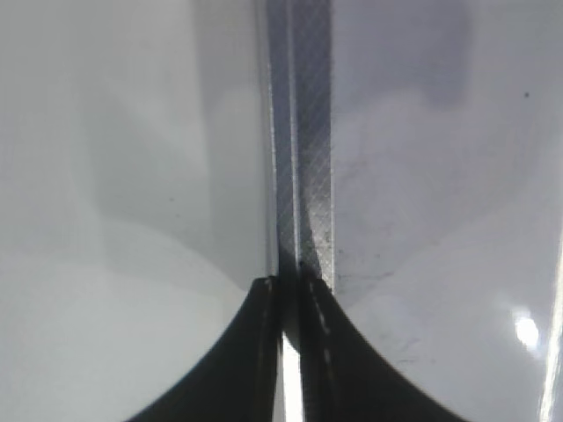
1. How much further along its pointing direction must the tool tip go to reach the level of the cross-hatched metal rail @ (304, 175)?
0.012 m
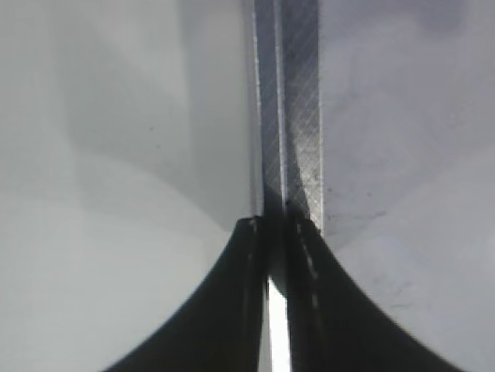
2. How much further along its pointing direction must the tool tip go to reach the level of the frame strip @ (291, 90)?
0.012 m
